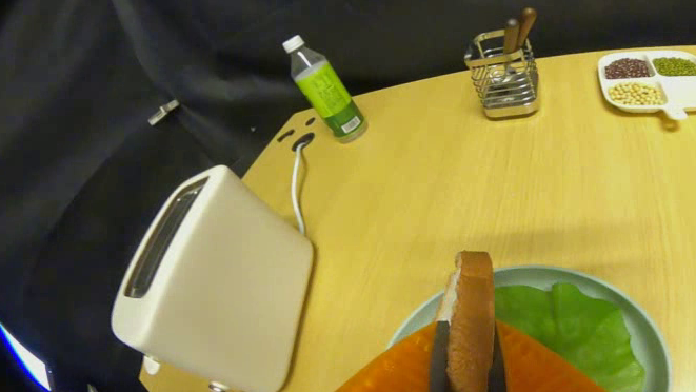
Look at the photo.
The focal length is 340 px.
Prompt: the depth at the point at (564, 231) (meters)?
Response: 0.256 meters.

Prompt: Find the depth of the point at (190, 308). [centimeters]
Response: 24.5 centimeters.

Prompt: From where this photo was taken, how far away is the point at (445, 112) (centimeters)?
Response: 50.9 centimeters.

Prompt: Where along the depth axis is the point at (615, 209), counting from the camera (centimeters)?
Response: 23.5 centimeters.

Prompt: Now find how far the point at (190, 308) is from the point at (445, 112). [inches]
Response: 18.1 inches.

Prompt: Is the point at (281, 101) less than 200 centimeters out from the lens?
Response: Yes.

